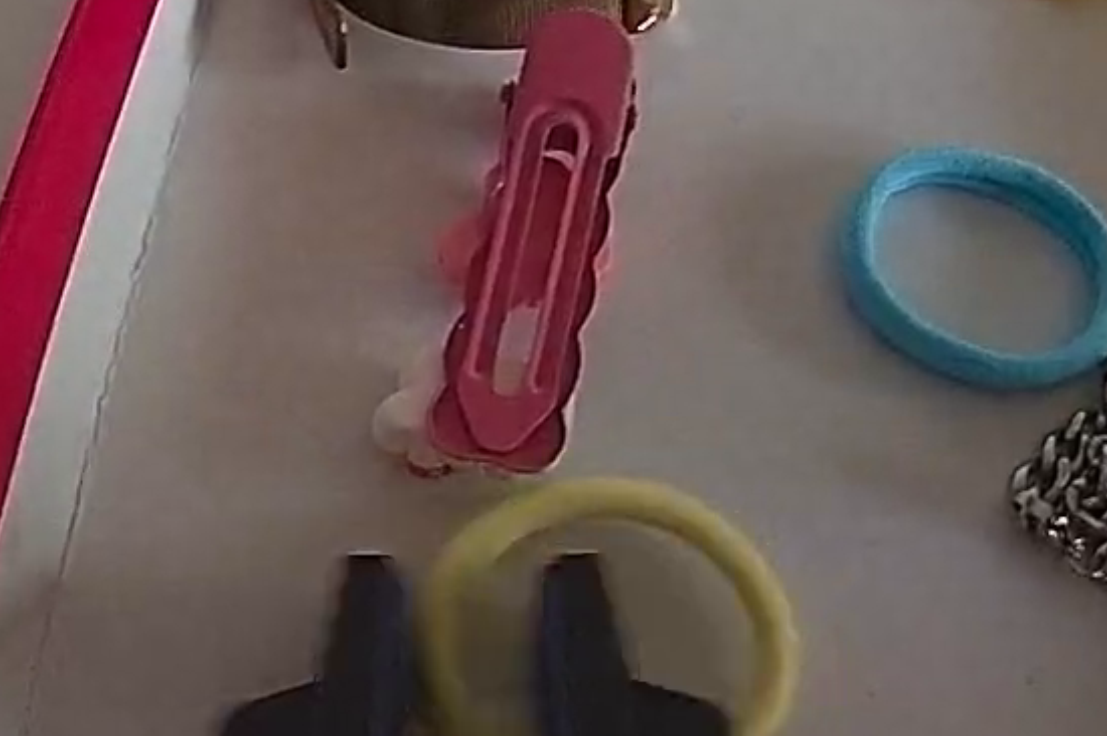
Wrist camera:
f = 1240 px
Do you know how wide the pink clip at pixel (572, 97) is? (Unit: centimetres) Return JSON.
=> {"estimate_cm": 1.5}
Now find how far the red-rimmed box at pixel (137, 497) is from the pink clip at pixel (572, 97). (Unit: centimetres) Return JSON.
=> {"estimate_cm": 6.9}
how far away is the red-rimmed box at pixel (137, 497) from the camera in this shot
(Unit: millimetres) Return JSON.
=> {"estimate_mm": 132}
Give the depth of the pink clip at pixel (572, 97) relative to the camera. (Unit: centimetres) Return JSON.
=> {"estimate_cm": 14.8}
